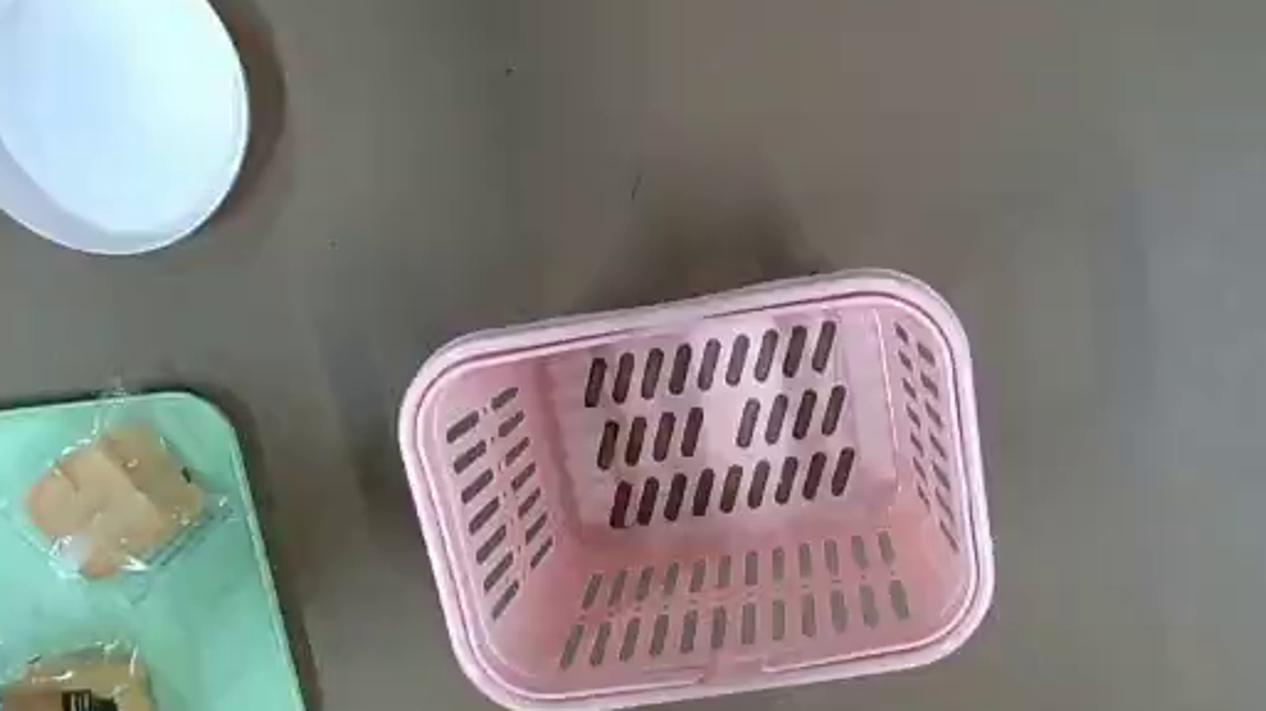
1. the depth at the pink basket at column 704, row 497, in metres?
0.624 m
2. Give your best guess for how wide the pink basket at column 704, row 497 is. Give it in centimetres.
27.3 cm
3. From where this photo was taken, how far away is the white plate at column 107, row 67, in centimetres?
56.9 cm
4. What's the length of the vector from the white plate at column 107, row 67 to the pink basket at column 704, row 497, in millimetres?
446 mm
